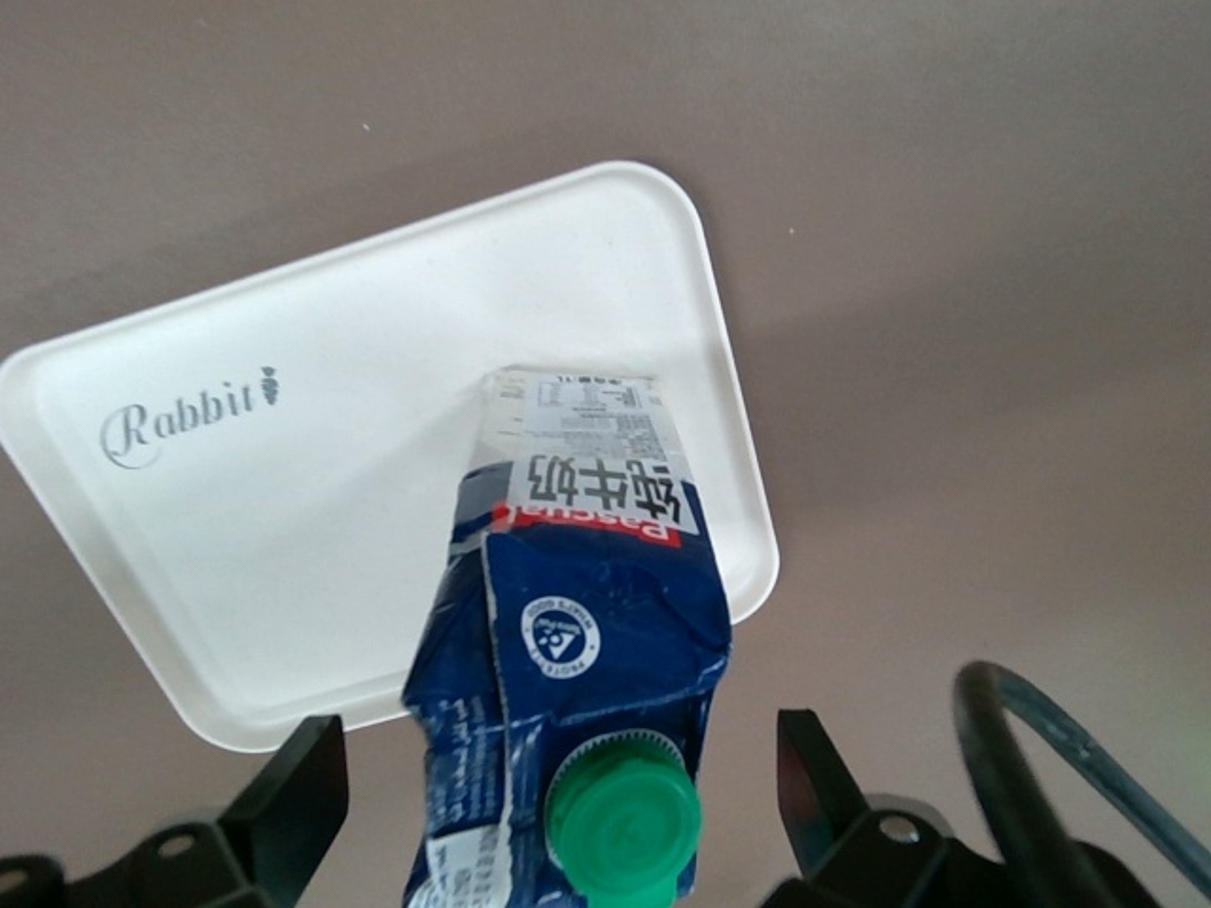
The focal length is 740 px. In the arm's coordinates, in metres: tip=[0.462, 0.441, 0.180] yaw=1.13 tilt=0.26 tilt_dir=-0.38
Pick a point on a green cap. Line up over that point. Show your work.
Green cap: at (625, 812)
Where the gripper would land: (561, 723)
Error right in the image ≈ 0.013 m
Error up in the image ≈ 0.002 m
Image right, in the arm's axes = (cos(yaw), sin(yaw)) = (cos(1.13), sin(1.13)) = (0.427, 0.904)
Image up, in the arm's axes = (-sin(yaw), cos(yaw)) = (-0.904, 0.427)
Move = error right · image right + error up · image up = 0.013 · (0.427, 0.904) + 0.002 · (-0.904, 0.427) = (0.004, 0.013) m
Target = tip + move = (0.462, 0.441) + (0.004, 0.013) = (0.466, 0.454) m
Distance to move = √(0.004² + 0.013²) = 0.014 m
Lined up before moving (within 0.02 m)? 0.014 < 0.02, so yes
